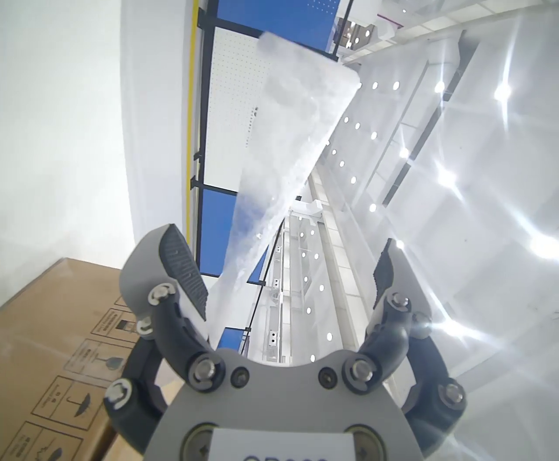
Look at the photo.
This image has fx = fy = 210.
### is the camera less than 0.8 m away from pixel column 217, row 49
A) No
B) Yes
A

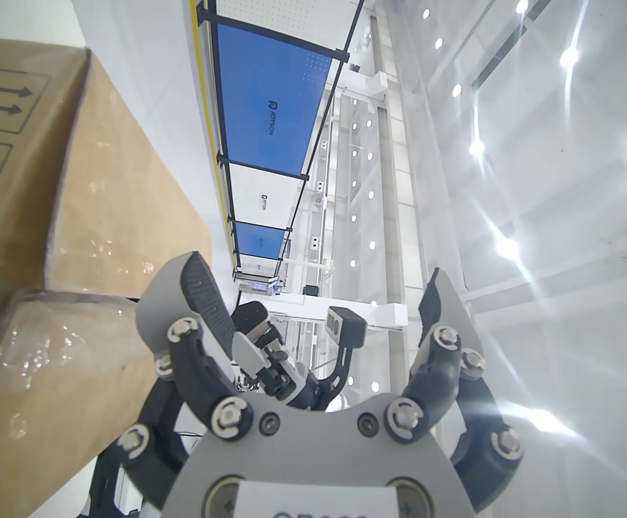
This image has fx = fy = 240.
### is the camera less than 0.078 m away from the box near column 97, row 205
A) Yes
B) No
B

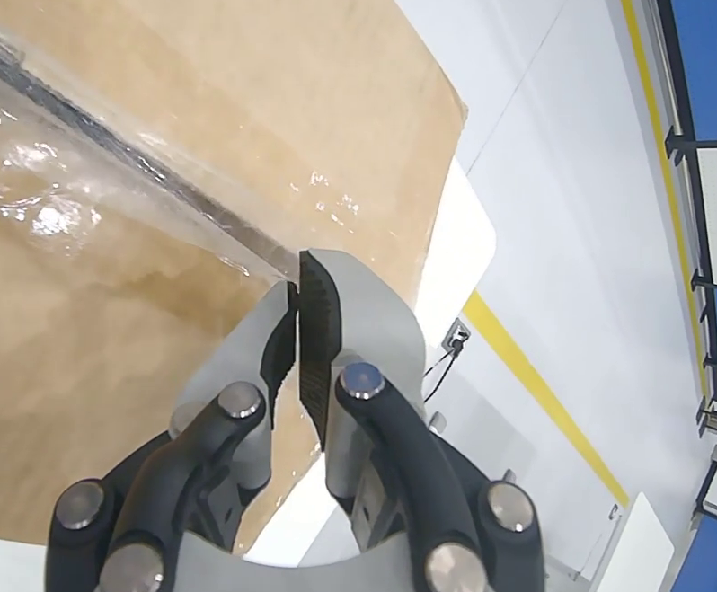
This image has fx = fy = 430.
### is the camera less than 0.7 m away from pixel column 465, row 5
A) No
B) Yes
A

